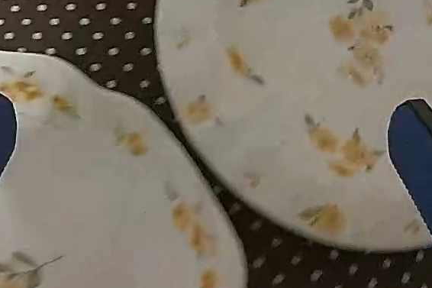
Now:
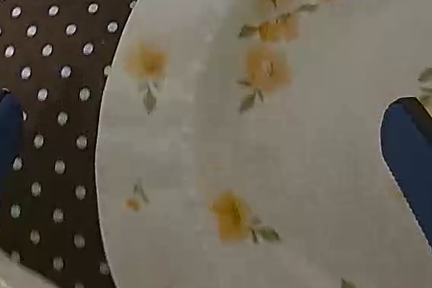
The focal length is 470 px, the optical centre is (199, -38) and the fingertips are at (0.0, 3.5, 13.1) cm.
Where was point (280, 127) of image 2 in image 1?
[264, 17]
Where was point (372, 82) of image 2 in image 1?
[319, 0]
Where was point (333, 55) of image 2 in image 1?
out of view
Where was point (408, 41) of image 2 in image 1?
out of view
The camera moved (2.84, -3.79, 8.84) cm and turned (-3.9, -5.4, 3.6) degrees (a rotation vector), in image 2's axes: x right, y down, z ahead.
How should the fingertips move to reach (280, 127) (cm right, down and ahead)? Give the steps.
In image 1: (264, 17)
Lens distortion: large, but it has little effect on this depth
Without the rotation = (264, 17) rotated by (3.9, 5.4, -3.6) degrees = (312, -20)
Disparity in y = -20 - 127 = -147 px
Pixels from centre = -20 - (-38) = 18 px
Depth = (focal length * move down - pixels from centre * move ahead) / disparity = (470 * (-3.79) - 18 * 8.84) / (-147) = (-1781.3 - 159.12) / (-147) = -1940.42 / (-147) = 13.2 cm
Right of the camera: about 2.4 cm
Down from the camera: about 4.9 cm
From the fingertips = (right, down, depth) - fingertips = (2.4, 4.9, 13.2) - (0.0, 3.5, 13.1) = (2.4, 1.4, 0.1) cm
Between the fingers? maybe
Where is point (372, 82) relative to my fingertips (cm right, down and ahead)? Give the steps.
In image 1: (319, 0)
Lens distortion: large, but it has little effect on this depth
Without the rotation = (319, 0) rotated by (3.9, 5.4, -3.6) degrees = (368, -41)
Disparity in y = -41 - 82 = -123 px
Pixels from centre = -41 - (-38) = -3 px
Depth = (focal length * move down - pixels from centre * move ahead) / disparity = (470 * (-3.79) - (-3) * 8.84) / (-123) = (-1781.3 - (-26.52)) / (-123) = -1754.78 / (-123) = 14.3 cm
Right of the camera: about 5.6 cm
Down from the camera: about 3.9 cm
From the fingertips = (right, down, depth) - fingertips = (5.6, 3.9, 14.3) - (0.0, 3.5, 13.1) = (5.6, 0.4, 1.2) cm
Between the fingers? no
